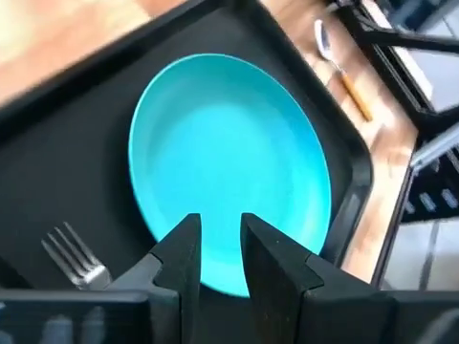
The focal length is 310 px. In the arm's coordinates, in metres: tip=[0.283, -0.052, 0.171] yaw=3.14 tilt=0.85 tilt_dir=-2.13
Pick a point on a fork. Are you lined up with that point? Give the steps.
Fork: at (86, 272)
Going straight down, the gripper lands at: (99, 261)
Offset right in the image ≈ -0.009 m
Offset up in the image ≈ -0.009 m
Image right, in the arm's axes = (cos(yaw), sin(yaw)) = (cos(3.14), sin(3.14)) = (-1.000, 0.002)
Image up, in the arm's axes = (-sin(yaw), cos(yaw)) = (-0.002, -1.000)
Move = offset right × image right + offset up × image up = -0.009 × (-1.000, 0.002) + (-0.009) × (-0.002, -1.000) = (0.009, 0.009) m
Target = tip + move = (0.283, -0.052) + (0.009, 0.009) = (0.292, -0.043) m
Distance to move = √(0.009² + 0.009²) = 0.013 m
Lined up (within 0.02 m)? 0.013 < 0.02, so yes
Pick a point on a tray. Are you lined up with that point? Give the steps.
Tray: at (29, 172)
Going straight down, the gripper lands at: (99, 261)
Offset right in the image ≈ -0.062 m
Offset up in the image ≈ 0.066 m
Image right, in the arm's axes = (cos(yaw), sin(yaw)) = (cos(3.14), sin(3.14)) = (-1.000, 0.002)
Image up, in the arm's axes = (-sin(yaw), cos(yaw)) = (-0.002, -1.000)
Move = offset right × image right + offset up × image up = -0.062 × (-1.000, 0.002) + 0.066 × (-0.002, -1.000) = (0.062, -0.066) m
Target = tip + move = (0.283, -0.052) + (0.062, -0.066) = (0.345, -0.118) m
Distance to move = √(0.062² + (-0.066)²) = 0.091 m
Lined up (within 0.02 m)? 0.091 ≥ 0.02, so no
